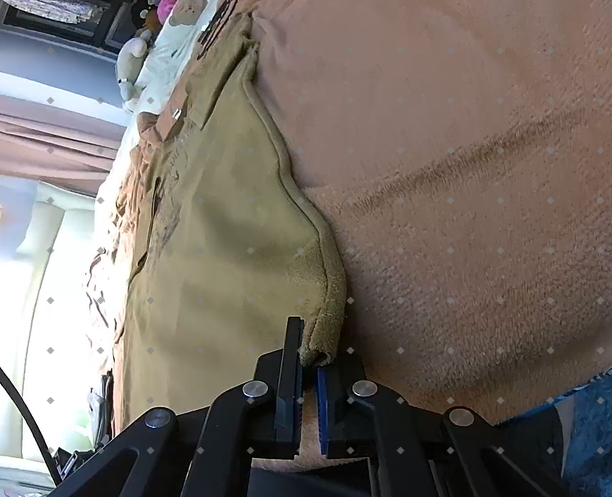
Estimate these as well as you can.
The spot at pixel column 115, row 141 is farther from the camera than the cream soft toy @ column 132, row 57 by 0.30 meters.
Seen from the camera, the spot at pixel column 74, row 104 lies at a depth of 1.38 meters.
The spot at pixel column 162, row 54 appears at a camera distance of 1.31 meters.
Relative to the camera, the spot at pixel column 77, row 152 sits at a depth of 1.51 meters.
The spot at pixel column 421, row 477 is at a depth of 0.05 meters.
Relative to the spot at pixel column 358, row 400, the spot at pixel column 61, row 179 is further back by 1.50 meters.
